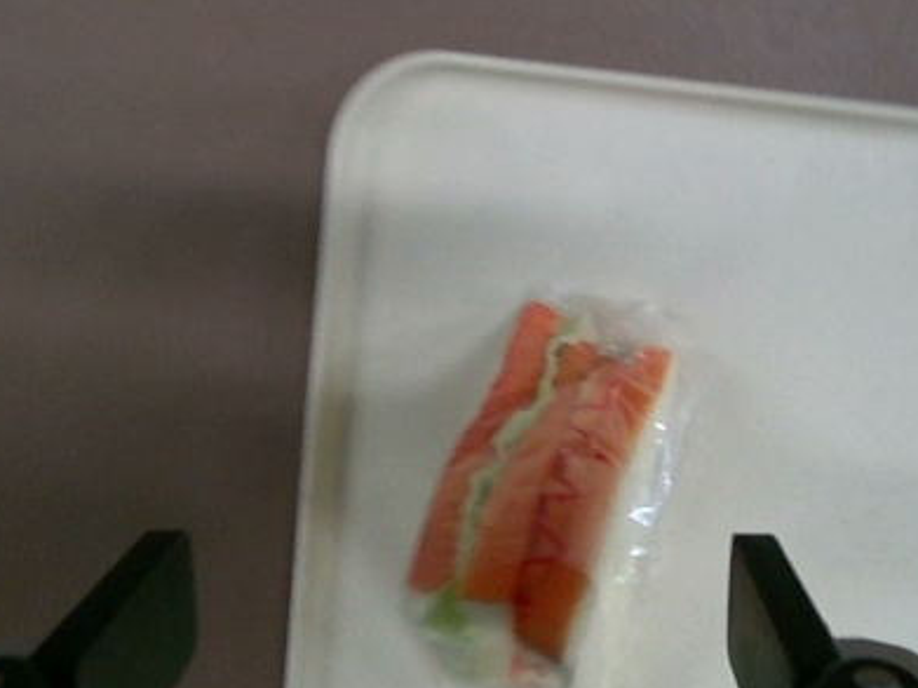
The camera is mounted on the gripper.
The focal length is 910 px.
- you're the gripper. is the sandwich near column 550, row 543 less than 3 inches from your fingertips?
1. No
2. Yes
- 2
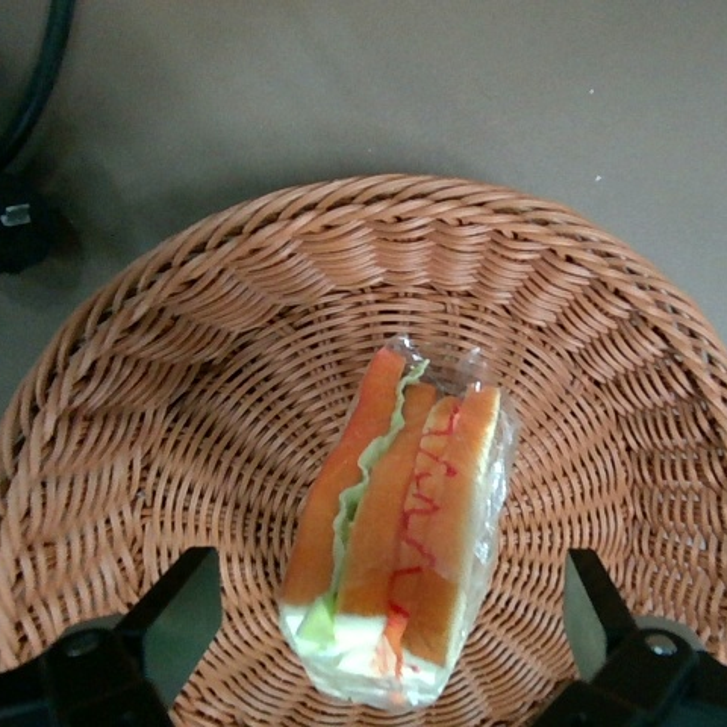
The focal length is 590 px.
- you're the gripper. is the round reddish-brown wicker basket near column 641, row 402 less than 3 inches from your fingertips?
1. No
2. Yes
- 1
